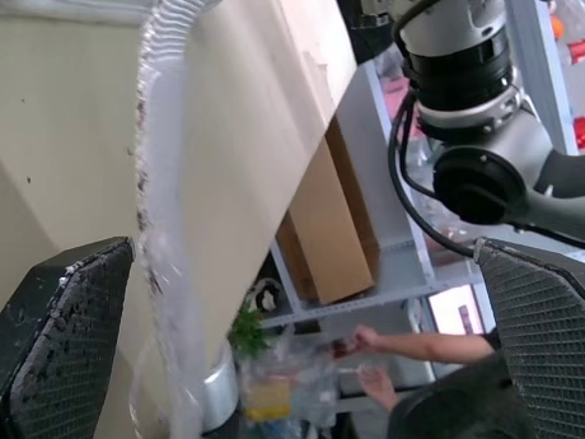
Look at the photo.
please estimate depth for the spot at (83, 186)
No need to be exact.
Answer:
~4 inches.
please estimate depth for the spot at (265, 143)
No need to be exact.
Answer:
~9 inches.
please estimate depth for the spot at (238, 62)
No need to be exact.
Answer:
~9 inches.
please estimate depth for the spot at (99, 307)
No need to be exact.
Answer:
~3 inches.
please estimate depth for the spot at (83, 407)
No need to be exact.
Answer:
~3 inches.
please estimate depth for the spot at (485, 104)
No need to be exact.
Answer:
~12 inches.
